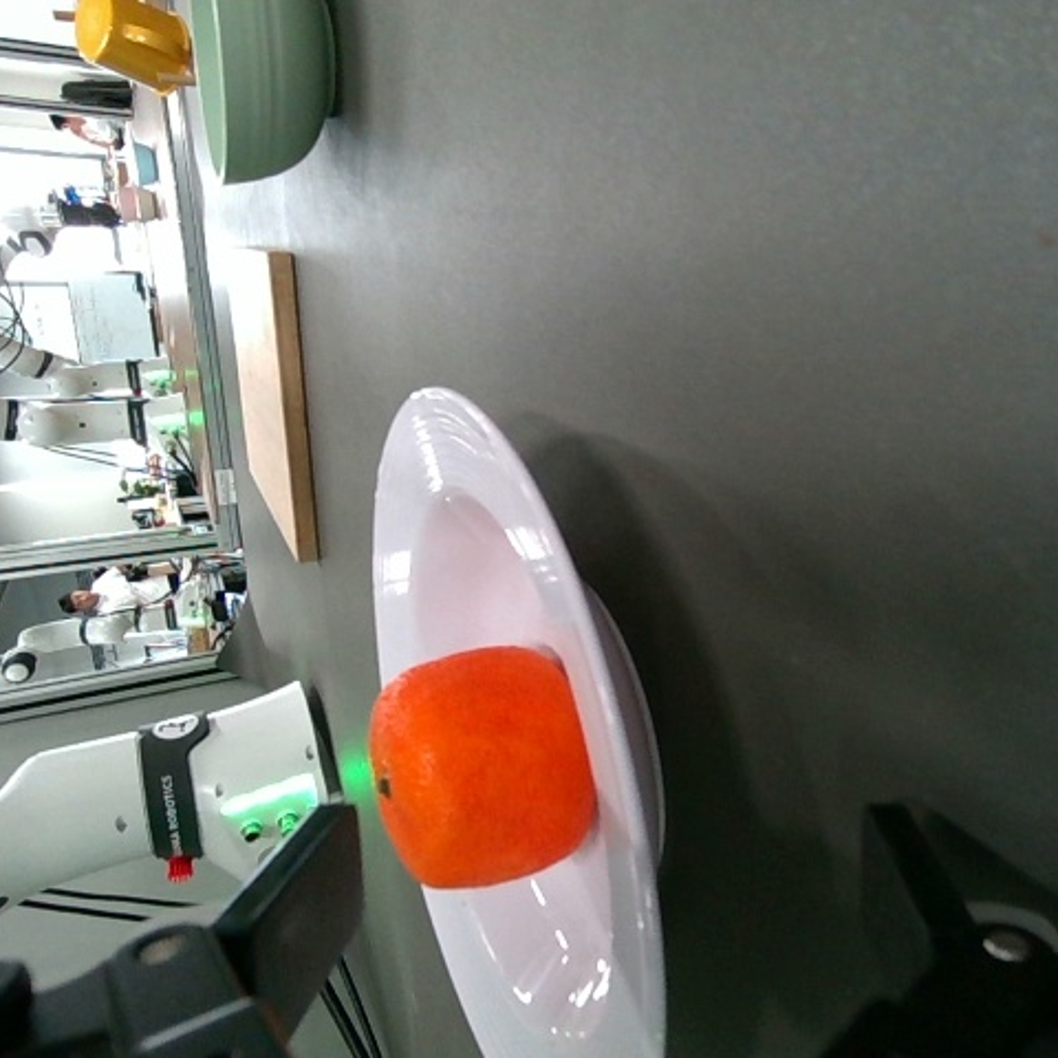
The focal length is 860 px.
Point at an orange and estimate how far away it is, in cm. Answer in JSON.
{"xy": [479, 759], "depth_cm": 21.2}
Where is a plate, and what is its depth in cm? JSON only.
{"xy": [552, 953], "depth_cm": 25.8}
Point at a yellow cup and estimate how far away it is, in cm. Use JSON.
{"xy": [131, 38], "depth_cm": 75.7}
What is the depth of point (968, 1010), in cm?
9.2
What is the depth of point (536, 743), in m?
0.22
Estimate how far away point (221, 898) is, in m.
0.85
